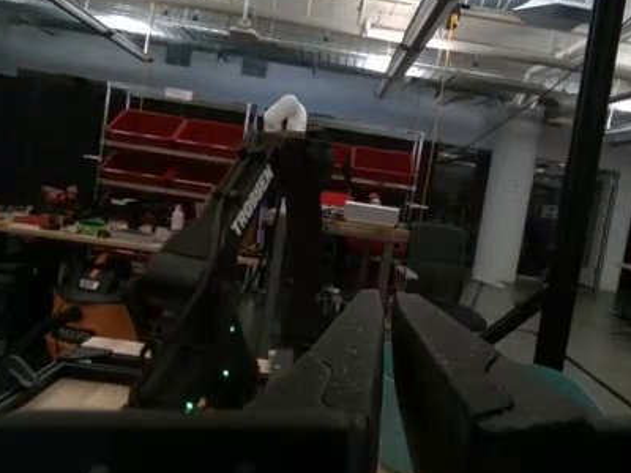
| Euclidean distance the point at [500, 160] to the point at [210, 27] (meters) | 3.00 |
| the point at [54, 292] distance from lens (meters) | 2.88 |
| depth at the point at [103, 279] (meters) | 2.87 |
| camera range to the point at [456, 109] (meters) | 4.91 |
